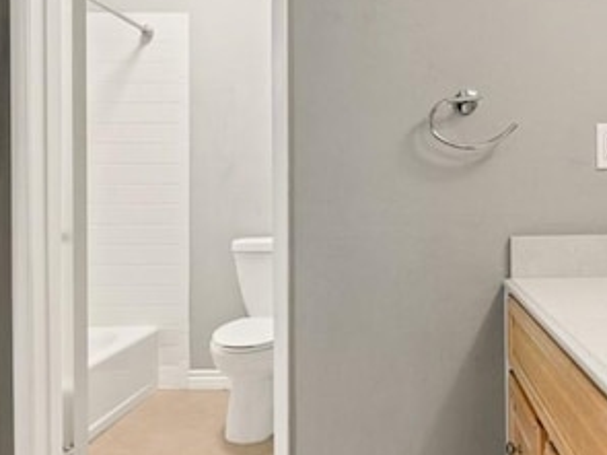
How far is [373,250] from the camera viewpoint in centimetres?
132

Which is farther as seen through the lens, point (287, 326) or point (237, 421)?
point (237, 421)

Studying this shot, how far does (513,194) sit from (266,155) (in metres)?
1.74

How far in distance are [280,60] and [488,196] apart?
62cm

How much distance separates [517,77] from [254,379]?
164 centimetres

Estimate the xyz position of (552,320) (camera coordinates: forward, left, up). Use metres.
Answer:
(0.83, -0.42, -0.16)

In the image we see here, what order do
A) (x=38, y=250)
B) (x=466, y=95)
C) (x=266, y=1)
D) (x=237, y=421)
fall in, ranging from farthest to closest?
(x=266, y=1)
(x=237, y=421)
(x=38, y=250)
(x=466, y=95)

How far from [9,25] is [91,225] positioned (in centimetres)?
162

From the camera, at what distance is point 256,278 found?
8.83 ft

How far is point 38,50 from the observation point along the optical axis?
4.89 ft

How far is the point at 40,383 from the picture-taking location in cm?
155

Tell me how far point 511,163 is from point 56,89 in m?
1.22

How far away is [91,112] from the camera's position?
117 inches

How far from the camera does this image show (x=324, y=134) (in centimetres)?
132

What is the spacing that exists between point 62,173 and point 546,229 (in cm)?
131

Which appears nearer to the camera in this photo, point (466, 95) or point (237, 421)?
point (466, 95)

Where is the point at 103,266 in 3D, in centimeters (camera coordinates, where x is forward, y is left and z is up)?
(300, 99, -19)

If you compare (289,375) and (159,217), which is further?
(159,217)

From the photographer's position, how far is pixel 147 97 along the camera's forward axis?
291cm

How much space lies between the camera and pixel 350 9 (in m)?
1.28

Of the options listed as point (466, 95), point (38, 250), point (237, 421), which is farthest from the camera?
point (237, 421)

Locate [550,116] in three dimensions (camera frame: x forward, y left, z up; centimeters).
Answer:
(120, -63, 28)

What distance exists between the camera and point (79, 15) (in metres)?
1.60
